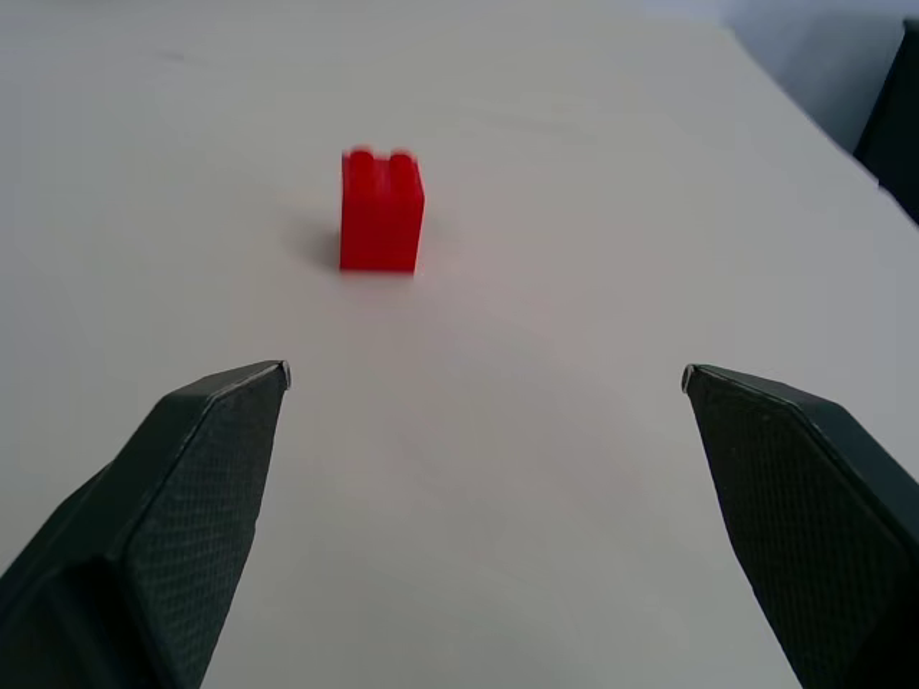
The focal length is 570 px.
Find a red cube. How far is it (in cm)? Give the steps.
Location: (381, 187)
Edge pixels: (381, 270), (383, 158)
Span in the image = √((383 - 381)² + (270 - 158)²) = 112 px
Physical span ≈ 4.6 cm
Depth = focal length · physical span / span in the image = 570 · 4.6 / 112 = 23.4 cm
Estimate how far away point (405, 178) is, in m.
0.230
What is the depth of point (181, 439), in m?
0.065
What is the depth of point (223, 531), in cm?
7.3
